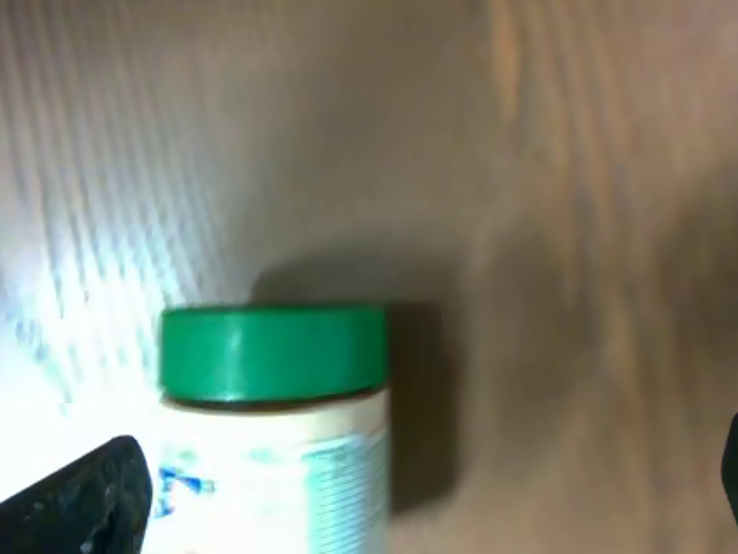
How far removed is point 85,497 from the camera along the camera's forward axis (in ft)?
0.260

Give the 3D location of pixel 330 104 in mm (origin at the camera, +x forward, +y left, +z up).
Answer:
(216, 14, 65)

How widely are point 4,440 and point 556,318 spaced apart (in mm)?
210

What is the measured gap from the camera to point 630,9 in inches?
8.14

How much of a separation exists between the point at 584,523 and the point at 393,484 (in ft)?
0.238

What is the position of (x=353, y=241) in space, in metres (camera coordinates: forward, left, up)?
(0.214, 0.005, 0.013)

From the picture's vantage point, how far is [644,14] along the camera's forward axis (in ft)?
0.677

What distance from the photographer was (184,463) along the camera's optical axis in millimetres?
151

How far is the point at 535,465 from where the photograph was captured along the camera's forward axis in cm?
20.7

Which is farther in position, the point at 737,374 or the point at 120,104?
the point at 120,104

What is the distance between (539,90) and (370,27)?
0.224 ft

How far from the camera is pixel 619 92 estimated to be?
20.7cm

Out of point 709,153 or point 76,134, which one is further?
point 76,134

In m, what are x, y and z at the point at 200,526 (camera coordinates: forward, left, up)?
(0.150, 0.042, -0.064)

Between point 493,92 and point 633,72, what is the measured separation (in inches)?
2.14

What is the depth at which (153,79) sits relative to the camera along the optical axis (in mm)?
221

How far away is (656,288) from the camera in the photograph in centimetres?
20.4

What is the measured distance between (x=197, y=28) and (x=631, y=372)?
0.209 metres

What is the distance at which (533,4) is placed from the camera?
21.0 cm

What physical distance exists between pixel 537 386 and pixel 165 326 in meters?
0.130
